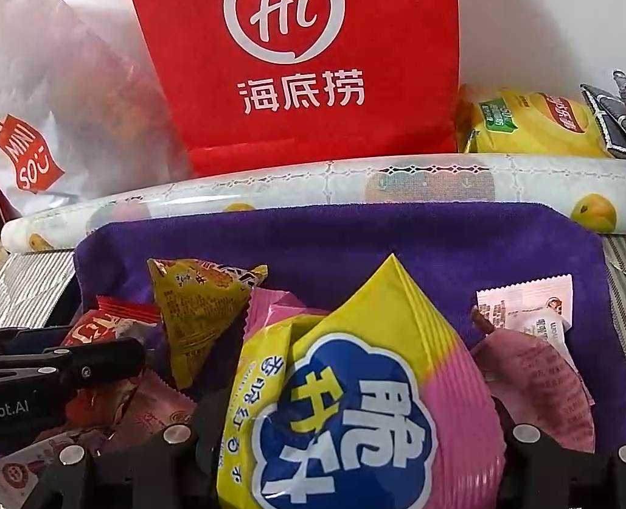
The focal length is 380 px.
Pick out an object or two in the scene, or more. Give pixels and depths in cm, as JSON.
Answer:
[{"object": "pink-yellow chip bag", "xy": [368, 427], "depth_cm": 6.8}]

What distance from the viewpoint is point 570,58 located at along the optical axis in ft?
0.902

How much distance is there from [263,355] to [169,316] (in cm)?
10.8

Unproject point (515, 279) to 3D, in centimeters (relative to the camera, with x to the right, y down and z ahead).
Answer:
(11.5, 1.4, 19.2)

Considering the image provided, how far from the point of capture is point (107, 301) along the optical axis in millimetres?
180

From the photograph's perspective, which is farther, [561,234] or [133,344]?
[561,234]

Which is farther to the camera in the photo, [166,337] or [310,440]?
[166,337]

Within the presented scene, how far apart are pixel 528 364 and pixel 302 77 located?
8.90 inches

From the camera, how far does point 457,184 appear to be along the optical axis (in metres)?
0.219

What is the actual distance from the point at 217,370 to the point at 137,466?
135 millimetres

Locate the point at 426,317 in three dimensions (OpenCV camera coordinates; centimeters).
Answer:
(2.8, 1.5, 8.8)

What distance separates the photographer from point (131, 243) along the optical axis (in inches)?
10.64

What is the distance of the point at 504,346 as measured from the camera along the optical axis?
0.318 feet

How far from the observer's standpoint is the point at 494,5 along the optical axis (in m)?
0.265

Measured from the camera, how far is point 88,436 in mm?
140

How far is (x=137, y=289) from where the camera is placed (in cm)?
25.9

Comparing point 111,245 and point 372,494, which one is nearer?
point 372,494

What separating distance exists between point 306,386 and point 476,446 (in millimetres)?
40
